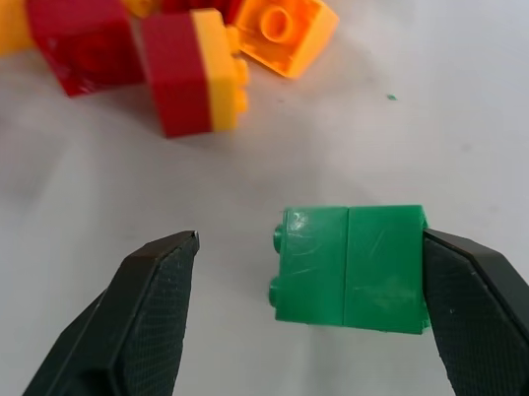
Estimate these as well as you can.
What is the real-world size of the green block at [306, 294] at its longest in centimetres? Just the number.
3.2

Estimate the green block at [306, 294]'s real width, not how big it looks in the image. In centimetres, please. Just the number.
1.8

